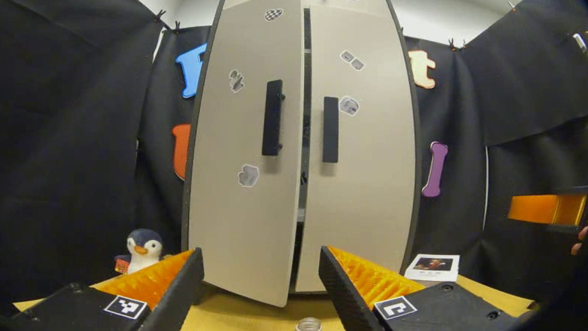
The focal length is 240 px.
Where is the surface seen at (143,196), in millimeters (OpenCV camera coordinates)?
(-663, 173, 905)

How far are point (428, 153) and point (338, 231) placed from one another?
2.335ft

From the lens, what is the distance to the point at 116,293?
73 mm

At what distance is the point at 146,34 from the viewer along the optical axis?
867mm

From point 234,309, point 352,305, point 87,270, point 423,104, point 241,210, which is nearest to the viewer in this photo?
point 352,305

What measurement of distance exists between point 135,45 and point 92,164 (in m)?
0.672

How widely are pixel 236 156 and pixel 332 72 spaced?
269 millimetres

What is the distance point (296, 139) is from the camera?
1.266ft

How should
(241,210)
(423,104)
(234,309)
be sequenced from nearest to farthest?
(241,210) → (234,309) → (423,104)

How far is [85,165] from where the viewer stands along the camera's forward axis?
633 mm

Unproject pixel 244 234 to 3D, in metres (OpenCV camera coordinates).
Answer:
(-0.087, 0.144, 0.410)

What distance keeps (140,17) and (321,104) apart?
3.712ft

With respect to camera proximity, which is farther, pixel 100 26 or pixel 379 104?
pixel 100 26

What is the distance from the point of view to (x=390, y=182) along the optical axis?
44.8 cm

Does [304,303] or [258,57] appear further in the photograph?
[304,303]

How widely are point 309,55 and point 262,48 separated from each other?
3.95 inches

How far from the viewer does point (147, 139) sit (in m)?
0.927

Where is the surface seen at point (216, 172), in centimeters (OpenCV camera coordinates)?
(-15.2, 1.8, 45.3)

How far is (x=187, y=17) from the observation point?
1.486m

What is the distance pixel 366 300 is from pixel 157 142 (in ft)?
3.572

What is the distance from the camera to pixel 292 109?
0.396 m

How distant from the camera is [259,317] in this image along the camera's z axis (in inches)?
19.30

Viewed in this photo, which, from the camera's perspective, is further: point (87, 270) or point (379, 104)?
point (87, 270)
